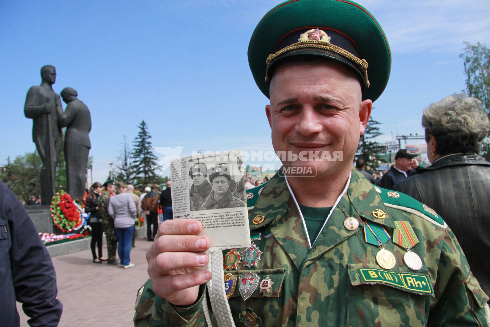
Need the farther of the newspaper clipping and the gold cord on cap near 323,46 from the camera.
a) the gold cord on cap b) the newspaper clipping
a
